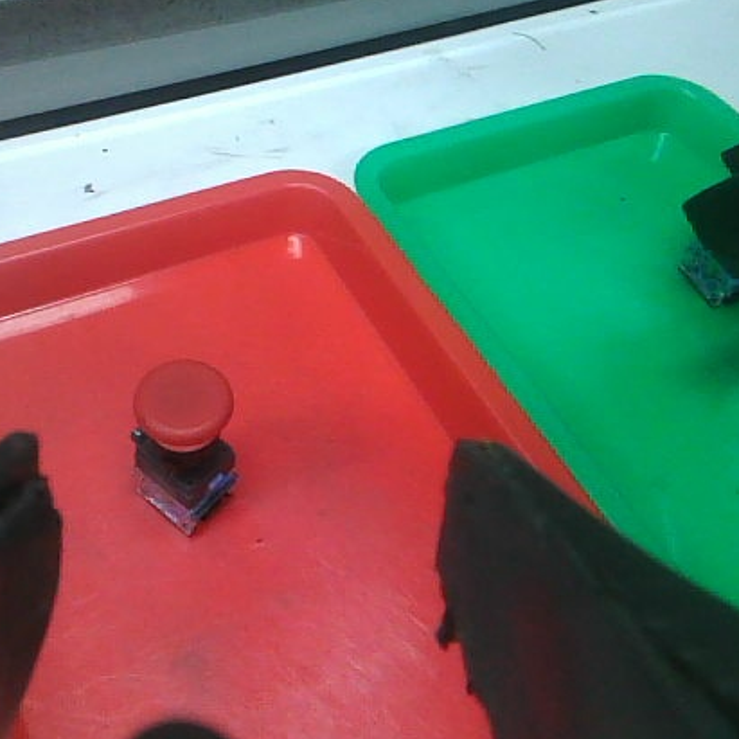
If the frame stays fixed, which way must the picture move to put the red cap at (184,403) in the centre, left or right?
right
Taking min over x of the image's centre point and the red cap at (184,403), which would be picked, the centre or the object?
the object
